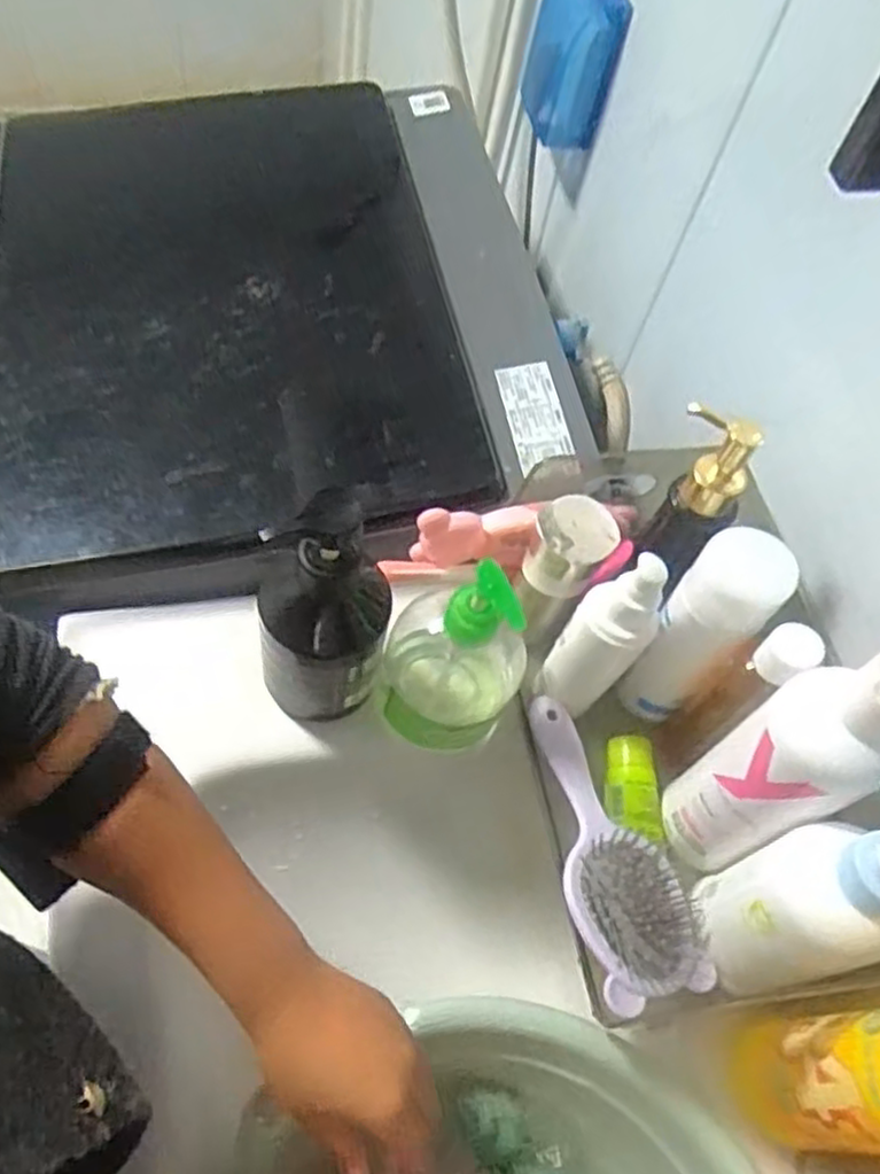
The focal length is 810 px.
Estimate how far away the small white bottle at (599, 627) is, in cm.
46.9
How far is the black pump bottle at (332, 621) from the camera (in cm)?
46.7
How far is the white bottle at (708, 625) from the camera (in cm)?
48.2
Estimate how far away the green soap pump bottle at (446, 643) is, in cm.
48.7
